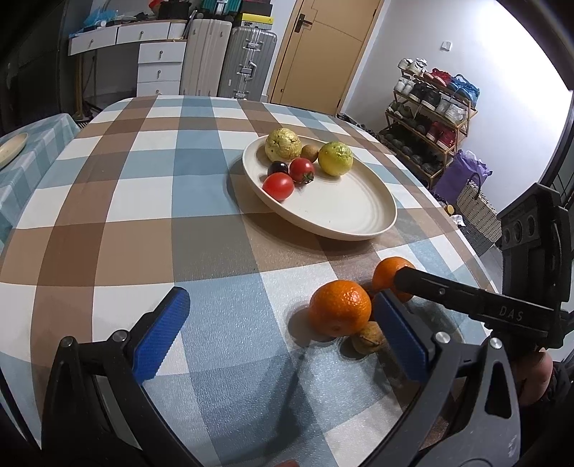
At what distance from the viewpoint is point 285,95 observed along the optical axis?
8.424 feet

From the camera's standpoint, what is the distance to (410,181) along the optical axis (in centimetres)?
48.7

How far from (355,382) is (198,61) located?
7.527 feet

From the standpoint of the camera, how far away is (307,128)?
51.7cm

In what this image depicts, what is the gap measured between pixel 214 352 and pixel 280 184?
0.600ft

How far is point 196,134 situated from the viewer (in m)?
0.344

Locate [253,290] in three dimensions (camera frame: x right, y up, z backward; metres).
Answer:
(-0.024, -0.056, -0.181)

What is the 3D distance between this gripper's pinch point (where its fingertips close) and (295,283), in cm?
7.1

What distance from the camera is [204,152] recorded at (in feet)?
1.014

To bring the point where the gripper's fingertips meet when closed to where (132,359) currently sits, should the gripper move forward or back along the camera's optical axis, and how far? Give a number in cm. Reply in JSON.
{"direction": "back", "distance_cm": 7.6}

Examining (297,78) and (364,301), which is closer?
(364,301)

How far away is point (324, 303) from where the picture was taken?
0.492 feet

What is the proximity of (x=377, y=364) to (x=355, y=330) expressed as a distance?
55mm

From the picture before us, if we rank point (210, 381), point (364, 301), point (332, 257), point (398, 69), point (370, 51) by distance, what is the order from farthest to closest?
1. point (370, 51)
2. point (398, 69)
3. point (332, 257)
4. point (364, 301)
5. point (210, 381)

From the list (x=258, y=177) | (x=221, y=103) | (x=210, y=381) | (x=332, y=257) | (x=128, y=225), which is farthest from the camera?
(x=221, y=103)

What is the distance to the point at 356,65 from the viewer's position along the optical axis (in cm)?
236.5

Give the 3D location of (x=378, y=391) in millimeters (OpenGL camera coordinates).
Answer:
(84, -144, -137)

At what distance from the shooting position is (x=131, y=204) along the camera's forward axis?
0.657 ft

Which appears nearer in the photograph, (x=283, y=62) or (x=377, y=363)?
(x=377, y=363)

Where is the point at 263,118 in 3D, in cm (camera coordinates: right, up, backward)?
(-4.2, 25.3, -48.2)

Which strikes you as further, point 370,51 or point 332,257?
point 370,51

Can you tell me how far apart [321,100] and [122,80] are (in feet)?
8.380

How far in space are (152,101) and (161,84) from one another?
1662 mm

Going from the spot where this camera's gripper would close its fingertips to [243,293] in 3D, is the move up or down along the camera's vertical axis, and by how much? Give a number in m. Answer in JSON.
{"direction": "down", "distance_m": 0.022}

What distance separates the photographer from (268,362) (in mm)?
141

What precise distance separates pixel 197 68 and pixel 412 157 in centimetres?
212.2

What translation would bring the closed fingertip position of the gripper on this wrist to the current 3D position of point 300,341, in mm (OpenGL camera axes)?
(16, -58, -29)
